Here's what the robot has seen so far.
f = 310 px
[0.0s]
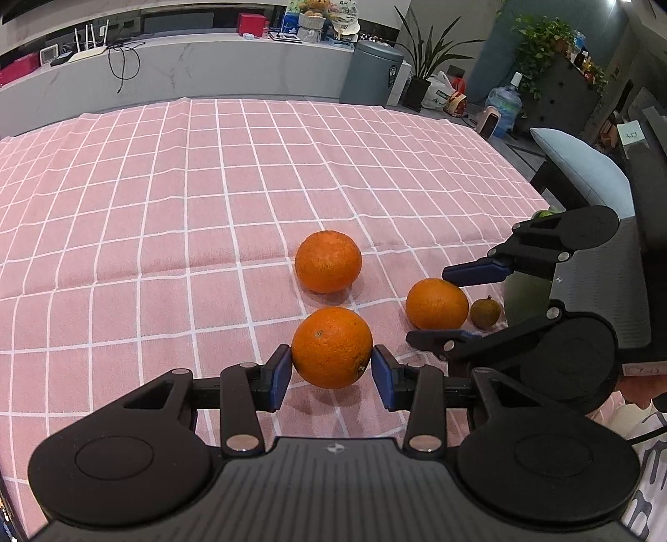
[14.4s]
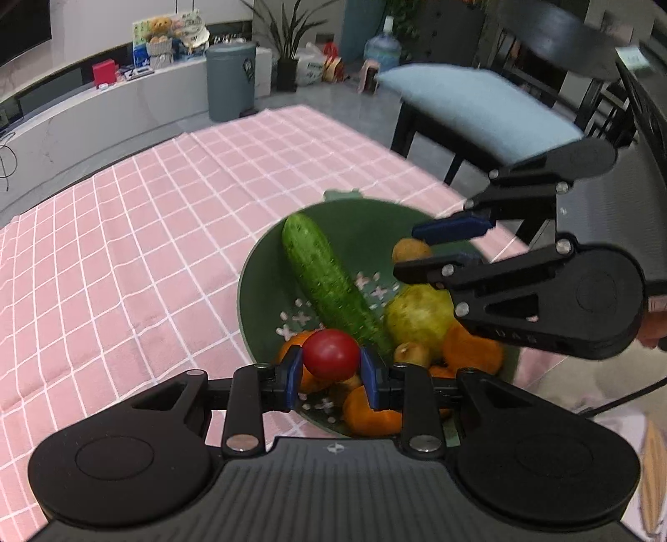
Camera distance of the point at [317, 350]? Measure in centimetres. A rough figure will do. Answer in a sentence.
From the lens, the point at [317, 350] is about 16 cm away.
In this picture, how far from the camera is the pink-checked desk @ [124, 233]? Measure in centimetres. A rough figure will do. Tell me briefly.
The pink-checked desk @ [124, 233] sits 30 cm from the camera.
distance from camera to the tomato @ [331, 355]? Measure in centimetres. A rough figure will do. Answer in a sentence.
The distance from the camera to the tomato @ [331, 355] is 15 cm.
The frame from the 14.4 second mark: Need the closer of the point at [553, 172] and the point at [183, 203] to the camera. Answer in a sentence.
Of the point at [553, 172] and the point at [183, 203], nearest the camera position is the point at [553, 172].
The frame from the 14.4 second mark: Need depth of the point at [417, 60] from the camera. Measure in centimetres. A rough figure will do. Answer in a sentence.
The estimated depth of the point at [417, 60] from the camera is 207 cm.
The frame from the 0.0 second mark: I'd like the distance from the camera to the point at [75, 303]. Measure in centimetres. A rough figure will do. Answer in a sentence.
The point at [75, 303] has a depth from the camera of 17 cm.
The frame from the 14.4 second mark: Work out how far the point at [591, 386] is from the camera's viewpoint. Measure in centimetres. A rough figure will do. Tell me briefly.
The point at [591, 386] sits 26 cm from the camera.
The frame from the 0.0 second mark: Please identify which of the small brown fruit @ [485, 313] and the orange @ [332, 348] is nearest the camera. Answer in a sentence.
The small brown fruit @ [485, 313] and the orange @ [332, 348] differ in depth, and the closer of them is the orange.
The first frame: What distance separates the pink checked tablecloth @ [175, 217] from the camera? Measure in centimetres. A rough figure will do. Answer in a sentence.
The pink checked tablecloth @ [175, 217] lies at roughly 24 cm from the camera.
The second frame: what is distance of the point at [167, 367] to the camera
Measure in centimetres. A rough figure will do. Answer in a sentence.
The point at [167, 367] appears at a camera distance of 22 cm.
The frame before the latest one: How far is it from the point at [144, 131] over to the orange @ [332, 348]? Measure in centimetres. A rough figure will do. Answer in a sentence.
Going straight from the point at [144, 131] to the orange @ [332, 348] covers 36 cm.
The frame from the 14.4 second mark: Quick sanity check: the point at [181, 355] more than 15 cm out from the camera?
Yes
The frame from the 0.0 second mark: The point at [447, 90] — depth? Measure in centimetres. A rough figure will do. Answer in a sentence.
The distance from the camera to the point at [447, 90] is 176 cm.
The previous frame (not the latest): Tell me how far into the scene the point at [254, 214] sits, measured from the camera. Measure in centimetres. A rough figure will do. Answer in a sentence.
From the lens, the point at [254, 214] is about 26 cm away.
